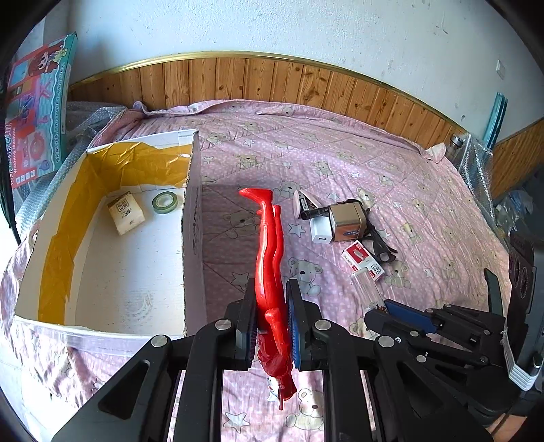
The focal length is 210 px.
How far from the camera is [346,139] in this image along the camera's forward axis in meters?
0.63

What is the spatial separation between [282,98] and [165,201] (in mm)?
526

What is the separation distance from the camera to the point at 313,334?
0.08 meters

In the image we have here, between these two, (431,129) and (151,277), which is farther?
(431,129)

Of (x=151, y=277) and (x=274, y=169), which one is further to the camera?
(x=274, y=169)

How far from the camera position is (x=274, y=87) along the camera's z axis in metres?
0.57

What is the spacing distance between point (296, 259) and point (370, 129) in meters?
0.66

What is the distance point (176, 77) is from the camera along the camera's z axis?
1.640ft

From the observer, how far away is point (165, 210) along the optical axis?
1.077 feet

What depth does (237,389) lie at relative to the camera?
185mm

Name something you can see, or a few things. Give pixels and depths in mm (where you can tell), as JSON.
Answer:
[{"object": "tape roll", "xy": [165, 202], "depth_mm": 340}, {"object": "white cardboard box", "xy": [192, 238]}, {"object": "small carton", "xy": [126, 213], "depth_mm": 290}]

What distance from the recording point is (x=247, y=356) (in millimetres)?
69

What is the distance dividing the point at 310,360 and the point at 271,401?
0.18 metres

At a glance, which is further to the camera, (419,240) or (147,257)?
(419,240)

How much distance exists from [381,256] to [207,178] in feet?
1.18

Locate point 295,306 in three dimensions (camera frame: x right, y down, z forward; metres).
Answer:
(0.011, 0.036, 0.094)

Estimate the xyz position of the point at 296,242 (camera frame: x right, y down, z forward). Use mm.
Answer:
(40, 19, 333)

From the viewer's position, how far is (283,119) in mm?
623
